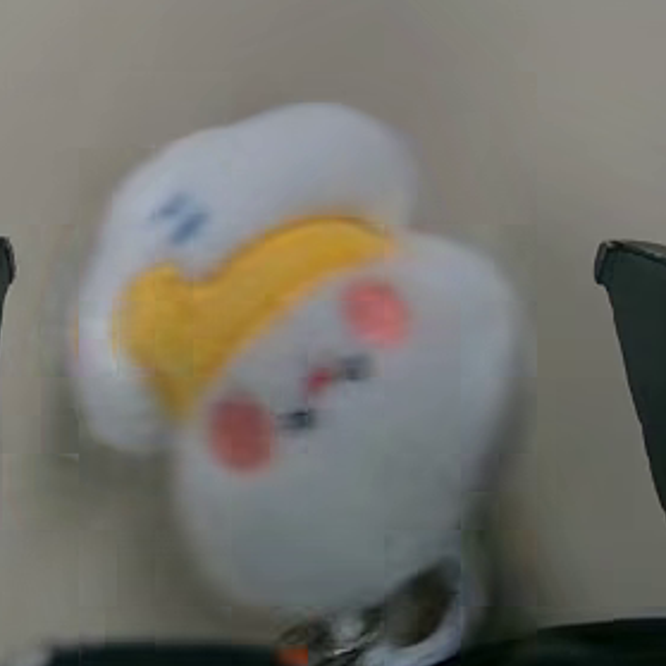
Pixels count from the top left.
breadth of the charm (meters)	0.05
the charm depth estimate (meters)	0.11
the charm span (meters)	0.07
